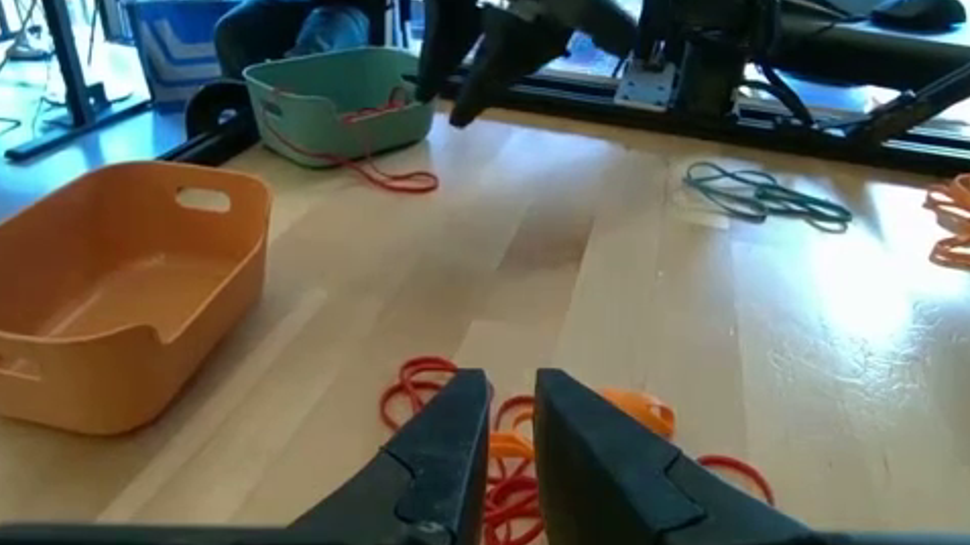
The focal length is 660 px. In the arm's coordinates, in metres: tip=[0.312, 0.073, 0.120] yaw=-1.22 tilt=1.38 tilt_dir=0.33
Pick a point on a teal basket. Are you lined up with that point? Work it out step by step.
Teal basket: at (304, 98)
Where the gripper would land if lowered vertically: below the picture
Gap right in the picture ≈ -0.111 m
Gap up in the picture ≈ 0.396 m
Picture right, in the arm's axes = (cos(yaw), sin(yaw)) = (cos(-1.22), sin(-1.22)) = (0.344, -0.939)
Picture up, in the arm's axes = (-sin(yaw), cos(yaw)) = (0.939, 0.344)
Move = gap right * picture right + gap up * picture up = -0.111 * (0.344, -0.939) + 0.396 * (0.939, 0.344) = (0.334, 0.240) m
Target = tip + move = (0.312, 0.073) + (0.334, 0.240) = (0.646, 0.313) m
Length of the move = sqrt(0.334^2 + 0.240^2) = 0.411 m
Lined up (within 0.02 m)? 0.411 >= 0.02, so no
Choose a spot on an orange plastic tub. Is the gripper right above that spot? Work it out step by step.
Orange plastic tub: at (72, 312)
Where the gripper would land if lowered vertically: below the picture
Gap right in the picture ≈ -0.193 m
Gap up in the picture ≈ 0.193 m
Picture right, in the arm's axes = (cos(yaw), sin(yaw)) = (cos(-1.22), sin(-1.22)) = (0.344, -0.939)
Picture up, in the arm's axes = (-sin(yaw), cos(yaw)) = (0.939, 0.344)
Move = gap right * picture right + gap up * picture up = -0.193 * (0.344, -0.939) + 0.193 * (0.939, 0.344) = (0.115, 0.248) m
Target = tip + move = (0.312, 0.073) + (0.115, 0.248) = (0.427, 0.321) m
Length of the move = sqrt(0.115^2 + 0.248^2) = 0.273 m
Lined up (within 0.02 m)? 0.273 >= 0.02, so no
